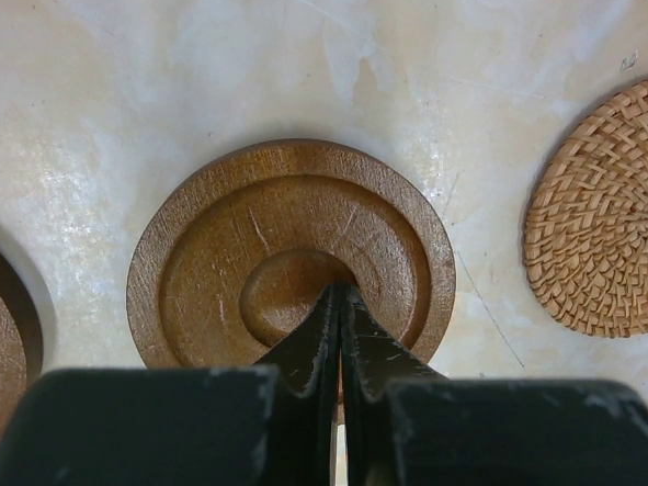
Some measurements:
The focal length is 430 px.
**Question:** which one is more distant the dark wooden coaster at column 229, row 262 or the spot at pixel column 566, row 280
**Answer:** the spot at pixel column 566, row 280

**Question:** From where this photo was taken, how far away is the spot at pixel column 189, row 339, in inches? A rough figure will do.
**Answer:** 6 inches

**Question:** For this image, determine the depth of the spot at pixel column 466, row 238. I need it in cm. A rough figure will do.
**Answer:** 15 centimetres

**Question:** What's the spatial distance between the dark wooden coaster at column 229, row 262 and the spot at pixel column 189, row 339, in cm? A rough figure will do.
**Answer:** 3 centimetres

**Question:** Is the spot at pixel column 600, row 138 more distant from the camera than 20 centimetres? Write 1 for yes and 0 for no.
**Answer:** 0

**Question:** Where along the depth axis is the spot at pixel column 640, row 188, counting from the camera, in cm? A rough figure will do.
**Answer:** 15 centimetres

